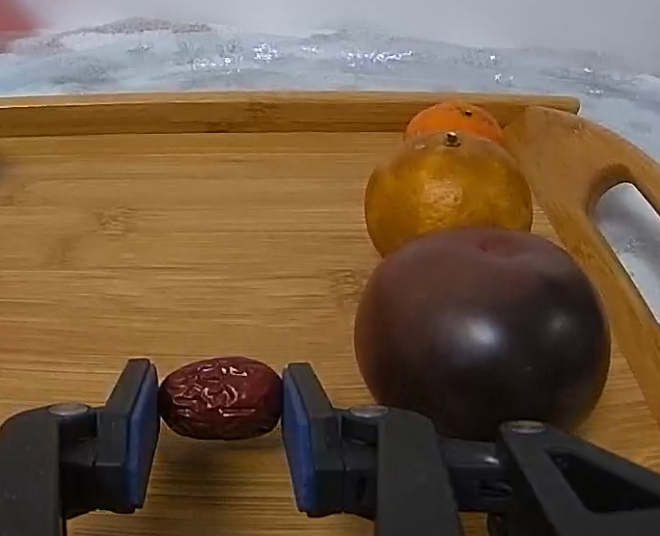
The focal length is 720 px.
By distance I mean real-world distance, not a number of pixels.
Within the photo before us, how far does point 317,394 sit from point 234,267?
0.12 m

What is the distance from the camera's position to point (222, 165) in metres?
0.30

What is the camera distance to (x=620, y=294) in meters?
0.22

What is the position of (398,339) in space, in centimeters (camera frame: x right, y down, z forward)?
(1.6, 1.6, 16.3)

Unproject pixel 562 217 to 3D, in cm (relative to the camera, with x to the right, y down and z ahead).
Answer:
(9.0, -1.8, 26.8)

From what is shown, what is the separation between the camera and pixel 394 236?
216 mm

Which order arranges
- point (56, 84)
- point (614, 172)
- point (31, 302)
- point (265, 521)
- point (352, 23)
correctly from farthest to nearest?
point (352, 23) > point (56, 84) > point (614, 172) > point (31, 302) > point (265, 521)

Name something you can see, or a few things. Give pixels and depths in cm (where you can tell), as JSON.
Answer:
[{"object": "wooden tray", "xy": [181, 206], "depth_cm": 27.0}, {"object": "small mandarin", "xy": [453, 121]}, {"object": "dark purple fruit", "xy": [482, 329], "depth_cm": 15.5}]

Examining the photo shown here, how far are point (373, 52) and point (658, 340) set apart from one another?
1.023ft

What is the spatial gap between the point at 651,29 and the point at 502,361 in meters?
0.58

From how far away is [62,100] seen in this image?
31.5 centimetres

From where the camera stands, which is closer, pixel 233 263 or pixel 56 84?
pixel 233 263

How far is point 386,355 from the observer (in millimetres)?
165

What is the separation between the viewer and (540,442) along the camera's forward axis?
9.3 centimetres

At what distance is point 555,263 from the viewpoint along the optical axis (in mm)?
166

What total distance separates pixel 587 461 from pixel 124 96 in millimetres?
283

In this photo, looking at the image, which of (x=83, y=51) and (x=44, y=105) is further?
(x=83, y=51)

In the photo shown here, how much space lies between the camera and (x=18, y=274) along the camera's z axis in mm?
229
